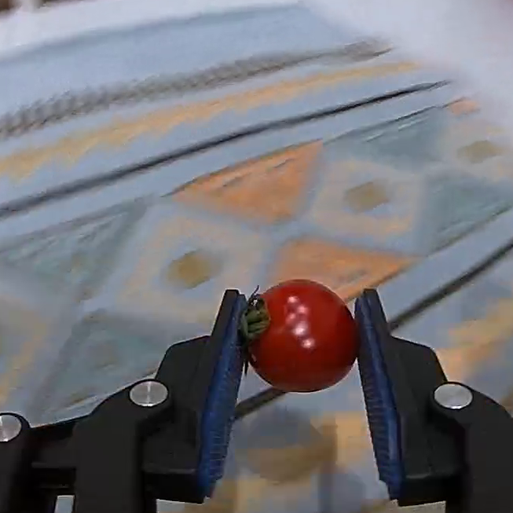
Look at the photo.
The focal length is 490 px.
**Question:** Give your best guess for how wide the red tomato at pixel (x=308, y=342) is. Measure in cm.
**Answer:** 2.5 centimeters.

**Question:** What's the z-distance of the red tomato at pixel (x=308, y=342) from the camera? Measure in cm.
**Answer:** 10.6 centimeters.

